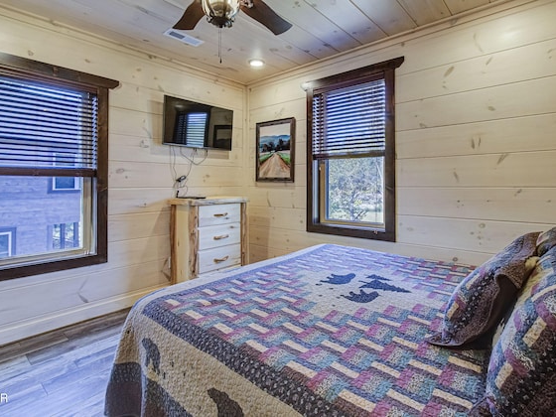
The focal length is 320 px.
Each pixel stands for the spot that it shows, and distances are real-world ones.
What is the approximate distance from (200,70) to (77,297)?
2.55m

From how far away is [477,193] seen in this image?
2.34 meters

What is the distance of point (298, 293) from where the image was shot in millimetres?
1576

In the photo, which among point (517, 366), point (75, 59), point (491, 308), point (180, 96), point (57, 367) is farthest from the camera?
point (180, 96)

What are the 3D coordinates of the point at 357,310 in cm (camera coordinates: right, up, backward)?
(35, -44, -137)

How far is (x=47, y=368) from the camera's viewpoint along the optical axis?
2.10 meters

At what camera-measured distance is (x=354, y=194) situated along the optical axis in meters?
3.13

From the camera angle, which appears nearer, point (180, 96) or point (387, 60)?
point (387, 60)

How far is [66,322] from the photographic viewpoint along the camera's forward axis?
8.84ft

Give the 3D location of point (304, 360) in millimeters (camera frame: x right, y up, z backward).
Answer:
(81, -466, -969)

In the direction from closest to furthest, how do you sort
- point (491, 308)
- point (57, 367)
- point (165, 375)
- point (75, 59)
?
point (491, 308)
point (165, 375)
point (57, 367)
point (75, 59)

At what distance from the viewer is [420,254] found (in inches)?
104

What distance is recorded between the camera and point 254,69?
3496 millimetres

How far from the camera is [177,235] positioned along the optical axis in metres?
3.22

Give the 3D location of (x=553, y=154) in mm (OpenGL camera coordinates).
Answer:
(1796, 352, -2044)

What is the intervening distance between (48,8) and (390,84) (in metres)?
2.72

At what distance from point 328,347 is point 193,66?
3.26 meters

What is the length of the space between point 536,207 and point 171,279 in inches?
125

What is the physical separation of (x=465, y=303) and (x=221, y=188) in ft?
10.1

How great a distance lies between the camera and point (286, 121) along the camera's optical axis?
11.6 feet

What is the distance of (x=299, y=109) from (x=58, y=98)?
219 centimetres

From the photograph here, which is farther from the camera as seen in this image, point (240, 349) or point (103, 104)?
point (103, 104)

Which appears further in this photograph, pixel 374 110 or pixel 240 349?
pixel 374 110
